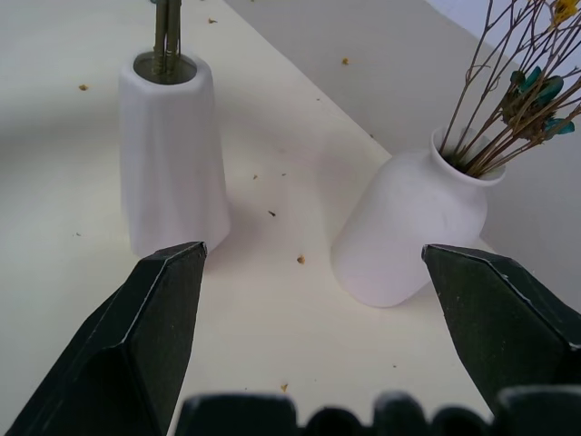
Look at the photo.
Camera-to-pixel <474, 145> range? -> Approx. 21.3 cm.
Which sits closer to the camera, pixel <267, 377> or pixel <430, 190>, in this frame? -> Pixel <430, 190>.
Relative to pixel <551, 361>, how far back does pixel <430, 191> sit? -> Approx. 15.3 cm.
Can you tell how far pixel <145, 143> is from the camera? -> Approx. 19.1 cm.
